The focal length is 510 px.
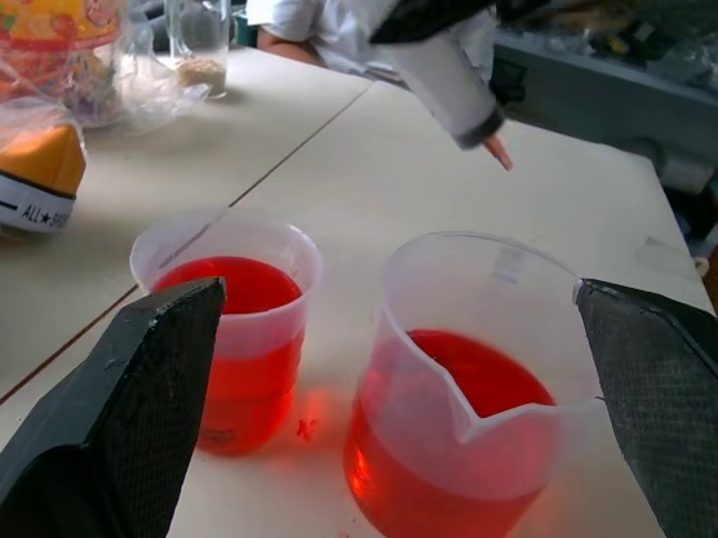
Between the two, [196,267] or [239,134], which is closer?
[196,267]

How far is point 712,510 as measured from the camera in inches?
2.49

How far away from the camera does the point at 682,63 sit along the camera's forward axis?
48.50 inches

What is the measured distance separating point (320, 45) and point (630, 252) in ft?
2.564

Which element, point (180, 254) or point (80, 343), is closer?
point (180, 254)

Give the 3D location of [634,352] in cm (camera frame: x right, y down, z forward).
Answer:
(4.4, 1.3, 8.1)

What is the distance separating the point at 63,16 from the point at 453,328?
1.215 feet

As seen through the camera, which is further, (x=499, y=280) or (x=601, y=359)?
(x=499, y=280)

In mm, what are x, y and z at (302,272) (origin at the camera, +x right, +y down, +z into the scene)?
(-25, 2, 229)

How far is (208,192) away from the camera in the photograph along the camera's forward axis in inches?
15.82

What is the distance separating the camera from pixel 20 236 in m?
0.307

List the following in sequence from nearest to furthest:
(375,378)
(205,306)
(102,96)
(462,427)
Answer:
(205,306), (462,427), (375,378), (102,96)

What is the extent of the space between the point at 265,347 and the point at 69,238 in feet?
0.665

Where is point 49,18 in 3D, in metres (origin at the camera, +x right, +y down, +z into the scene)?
(-0.230, -0.187, 0.367)

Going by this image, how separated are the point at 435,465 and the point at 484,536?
0.158 ft

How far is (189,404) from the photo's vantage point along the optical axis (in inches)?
3.15

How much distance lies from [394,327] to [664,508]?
102 millimetres

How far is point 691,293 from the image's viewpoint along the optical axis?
1.332 ft

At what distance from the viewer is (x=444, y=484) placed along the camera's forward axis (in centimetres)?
18.0

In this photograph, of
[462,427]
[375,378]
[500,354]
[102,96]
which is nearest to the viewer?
[462,427]

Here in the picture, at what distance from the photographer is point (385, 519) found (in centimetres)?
20.8

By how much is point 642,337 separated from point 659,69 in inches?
58.30

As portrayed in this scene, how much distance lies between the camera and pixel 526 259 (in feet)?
0.713
